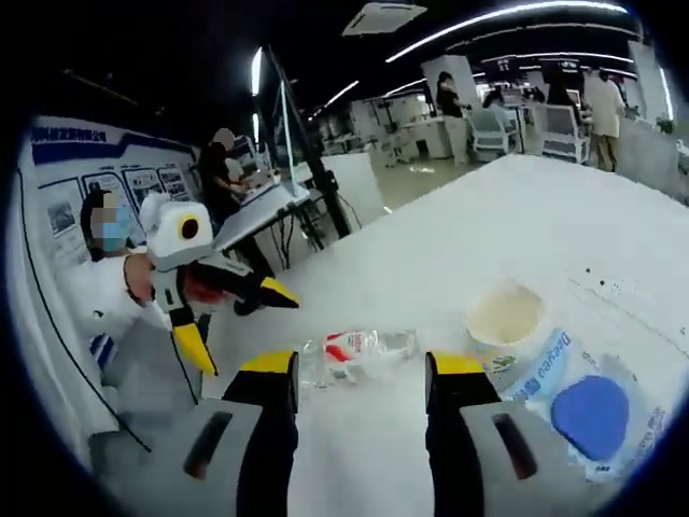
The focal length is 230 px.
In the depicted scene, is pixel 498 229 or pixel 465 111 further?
pixel 465 111

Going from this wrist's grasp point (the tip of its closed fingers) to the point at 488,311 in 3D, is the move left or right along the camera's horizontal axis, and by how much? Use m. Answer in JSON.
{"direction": "right", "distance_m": 0.099}

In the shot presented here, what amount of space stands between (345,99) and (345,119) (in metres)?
0.516

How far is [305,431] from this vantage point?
7.43 inches

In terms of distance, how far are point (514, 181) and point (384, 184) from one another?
3.104 metres

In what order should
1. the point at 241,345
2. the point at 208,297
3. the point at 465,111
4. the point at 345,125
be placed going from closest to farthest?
the point at 208,297 → the point at 241,345 → the point at 465,111 → the point at 345,125

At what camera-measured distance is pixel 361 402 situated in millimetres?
207

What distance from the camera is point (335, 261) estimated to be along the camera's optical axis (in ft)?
1.581

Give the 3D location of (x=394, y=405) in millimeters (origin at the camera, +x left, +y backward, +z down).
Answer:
(-38, -192, 160)

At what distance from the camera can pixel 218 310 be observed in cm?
47.8

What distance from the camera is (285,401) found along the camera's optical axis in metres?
0.065

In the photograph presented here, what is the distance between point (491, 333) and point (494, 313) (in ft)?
0.067

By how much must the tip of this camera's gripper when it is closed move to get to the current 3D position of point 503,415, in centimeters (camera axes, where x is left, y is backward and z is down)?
(-3.2, 8.5, -0.7)

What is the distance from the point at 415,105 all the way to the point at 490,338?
5639 mm

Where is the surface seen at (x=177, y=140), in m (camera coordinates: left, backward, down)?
(3.769, -3.197, -2.298)

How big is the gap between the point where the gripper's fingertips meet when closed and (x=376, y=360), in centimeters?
9.0

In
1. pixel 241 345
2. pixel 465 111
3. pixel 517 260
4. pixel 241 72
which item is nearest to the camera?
pixel 517 260

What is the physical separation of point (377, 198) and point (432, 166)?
206.4cm

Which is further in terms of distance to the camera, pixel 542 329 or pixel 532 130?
pixel 532 130

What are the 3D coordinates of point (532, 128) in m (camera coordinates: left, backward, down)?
(-3.193, -2.757, -2.221)

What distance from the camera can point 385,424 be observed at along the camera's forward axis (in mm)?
175

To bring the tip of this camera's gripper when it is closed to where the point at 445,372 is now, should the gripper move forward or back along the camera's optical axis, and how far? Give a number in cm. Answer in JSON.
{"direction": "back", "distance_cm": 5.1}

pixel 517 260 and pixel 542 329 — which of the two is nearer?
pixel 542 329

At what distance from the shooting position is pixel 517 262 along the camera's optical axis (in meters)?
0.284

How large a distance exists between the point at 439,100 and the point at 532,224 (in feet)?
10.956

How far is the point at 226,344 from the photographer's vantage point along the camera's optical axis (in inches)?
14.22

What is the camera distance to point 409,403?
0.188 meters
